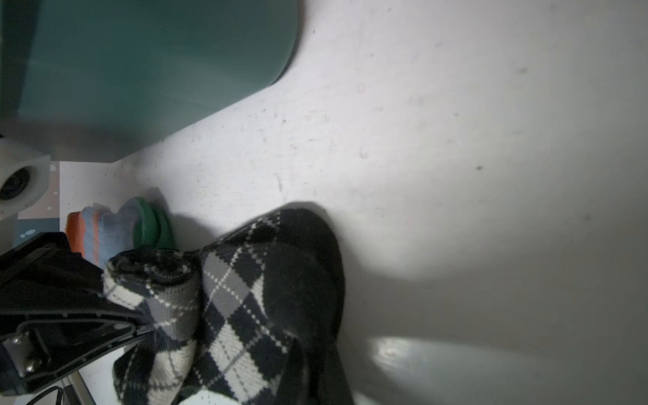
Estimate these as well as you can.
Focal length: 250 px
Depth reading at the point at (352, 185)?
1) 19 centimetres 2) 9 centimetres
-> 2
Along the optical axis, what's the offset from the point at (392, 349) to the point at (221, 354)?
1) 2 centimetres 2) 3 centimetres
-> 2
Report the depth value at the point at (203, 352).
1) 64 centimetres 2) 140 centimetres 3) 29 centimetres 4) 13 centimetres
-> 4
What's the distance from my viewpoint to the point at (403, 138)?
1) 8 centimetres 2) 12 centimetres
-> 1
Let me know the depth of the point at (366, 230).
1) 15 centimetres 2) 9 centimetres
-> 2
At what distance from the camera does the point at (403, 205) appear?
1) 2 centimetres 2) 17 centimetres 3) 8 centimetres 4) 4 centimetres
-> 3
